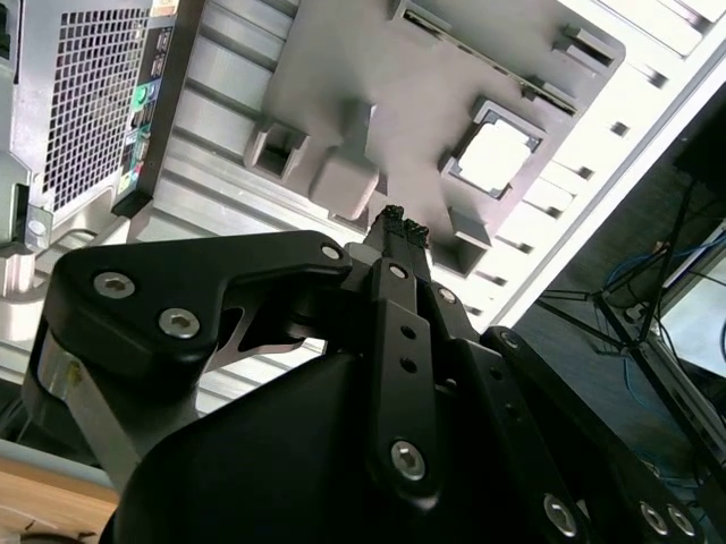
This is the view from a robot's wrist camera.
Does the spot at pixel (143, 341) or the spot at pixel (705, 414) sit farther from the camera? the spot at pixel (705, 414)
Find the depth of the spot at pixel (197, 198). 15.3 inches
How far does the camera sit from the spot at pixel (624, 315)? 54.6 inches
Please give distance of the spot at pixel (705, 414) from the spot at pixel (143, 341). 53.0 inches
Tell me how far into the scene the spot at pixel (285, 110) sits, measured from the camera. 13.5 inches
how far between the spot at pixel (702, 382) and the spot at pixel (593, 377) 13.9 inches
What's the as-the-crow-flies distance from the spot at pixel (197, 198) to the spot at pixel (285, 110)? 4.4 inches
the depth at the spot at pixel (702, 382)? 60.3 inches
